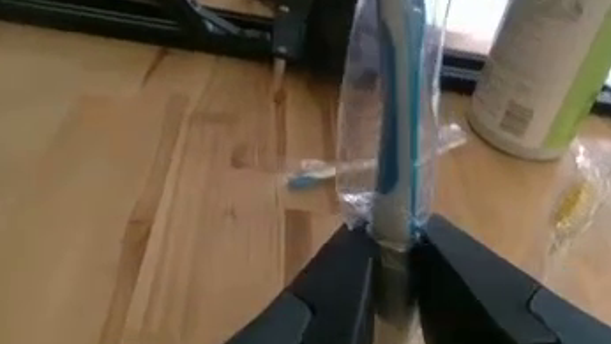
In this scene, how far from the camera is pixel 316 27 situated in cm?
58.5

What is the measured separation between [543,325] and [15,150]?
0.430m

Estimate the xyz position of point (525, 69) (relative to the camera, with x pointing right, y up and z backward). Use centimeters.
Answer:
(19.8, 9.2, -49.5)

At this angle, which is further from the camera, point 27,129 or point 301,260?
point 27,129

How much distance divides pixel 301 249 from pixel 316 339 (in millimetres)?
334

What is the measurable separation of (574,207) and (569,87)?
0.107 metres

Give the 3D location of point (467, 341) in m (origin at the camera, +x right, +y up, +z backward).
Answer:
(0.021, -0.022, -0.073)

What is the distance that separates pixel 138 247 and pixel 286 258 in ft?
0.311

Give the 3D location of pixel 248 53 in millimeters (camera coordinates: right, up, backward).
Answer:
(-58, 123, -592)

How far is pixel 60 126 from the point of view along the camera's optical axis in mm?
454

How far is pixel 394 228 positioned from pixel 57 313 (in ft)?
0.928

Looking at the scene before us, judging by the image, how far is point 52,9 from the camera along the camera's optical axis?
56.5cm

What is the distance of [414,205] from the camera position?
0.318 feet

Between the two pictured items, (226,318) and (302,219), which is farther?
(302,219)

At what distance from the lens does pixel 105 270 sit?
1.160ft

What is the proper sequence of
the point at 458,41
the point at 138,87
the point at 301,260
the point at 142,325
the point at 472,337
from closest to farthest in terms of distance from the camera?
the point at 472,337
the point at 142,325
the point at 301,260
the point at 138,87
the point at 458,41

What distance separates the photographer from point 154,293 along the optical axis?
0.347m

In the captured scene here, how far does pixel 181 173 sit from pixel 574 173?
0.366 m

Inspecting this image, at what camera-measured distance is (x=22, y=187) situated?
0.395 m

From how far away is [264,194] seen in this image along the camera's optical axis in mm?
433

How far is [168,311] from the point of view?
1.112 feet

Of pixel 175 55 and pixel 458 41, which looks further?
pixel 458 41

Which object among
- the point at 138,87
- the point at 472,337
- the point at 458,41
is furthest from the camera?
the point at 458,41
